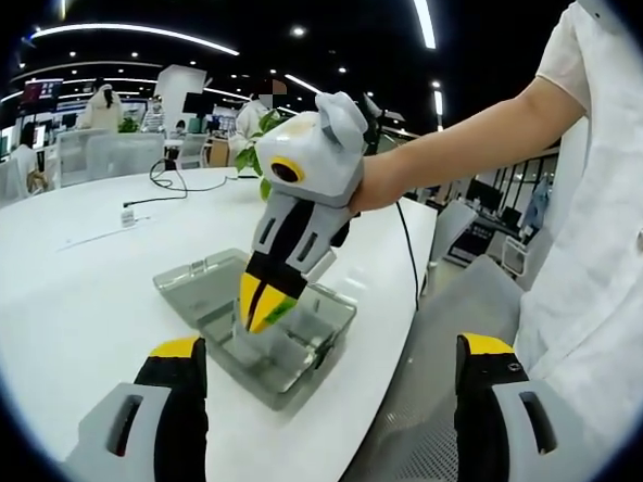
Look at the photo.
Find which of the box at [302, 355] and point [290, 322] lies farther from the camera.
Probably point [290, 322].
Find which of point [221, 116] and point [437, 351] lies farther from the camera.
Probably point [221, 116].
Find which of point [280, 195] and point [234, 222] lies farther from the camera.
Probably point [234, 222].
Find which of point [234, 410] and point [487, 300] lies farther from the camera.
Probably point [487, 300].
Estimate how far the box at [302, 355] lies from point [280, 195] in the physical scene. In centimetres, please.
18.4 centimetres
